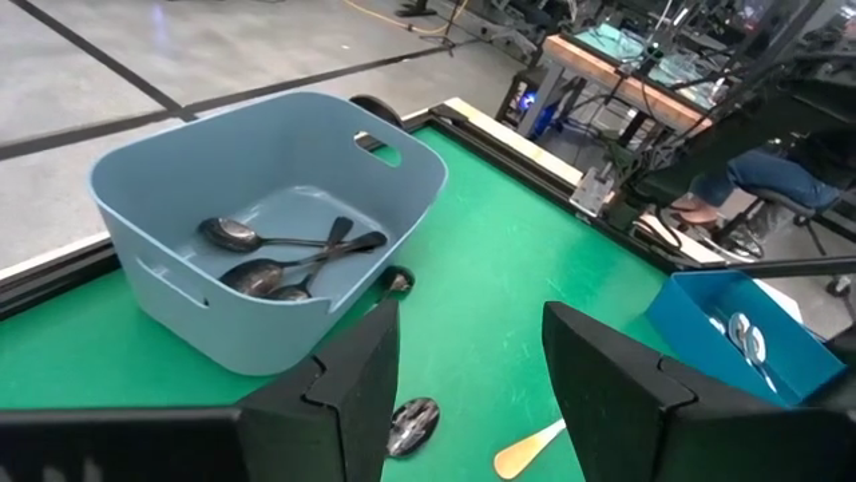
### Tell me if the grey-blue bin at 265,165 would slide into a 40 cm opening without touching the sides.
Yes.

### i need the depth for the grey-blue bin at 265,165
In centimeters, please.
44.9

